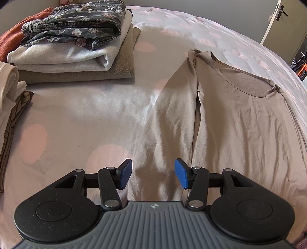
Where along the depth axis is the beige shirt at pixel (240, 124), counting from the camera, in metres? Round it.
0.24 m
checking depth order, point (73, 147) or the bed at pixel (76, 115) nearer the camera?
Point (73, 147)
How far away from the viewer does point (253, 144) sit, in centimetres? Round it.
23 cm
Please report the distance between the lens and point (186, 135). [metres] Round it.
0.22 m
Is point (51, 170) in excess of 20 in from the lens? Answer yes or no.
No
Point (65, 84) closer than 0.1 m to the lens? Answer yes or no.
No
